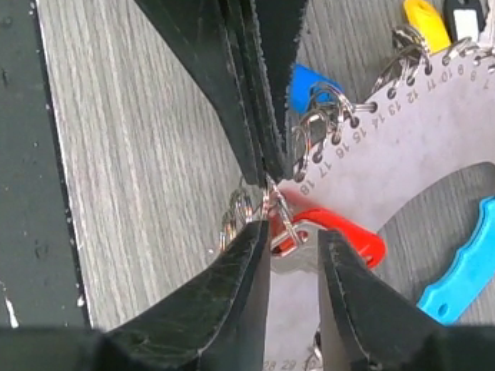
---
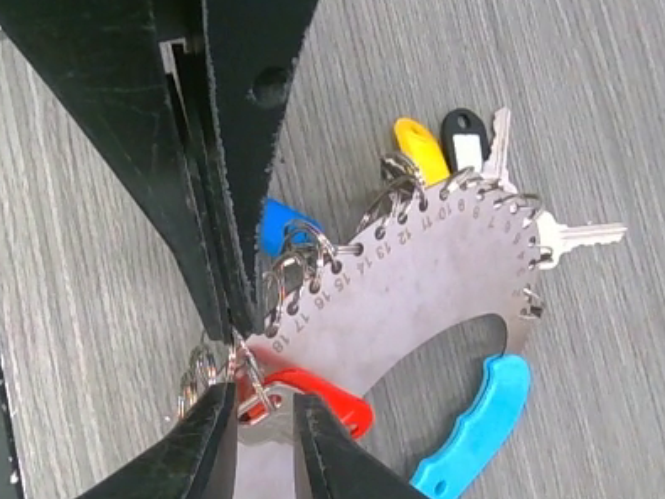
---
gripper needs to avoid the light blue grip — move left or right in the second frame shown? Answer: left
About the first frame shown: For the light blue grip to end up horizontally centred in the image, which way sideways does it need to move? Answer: left
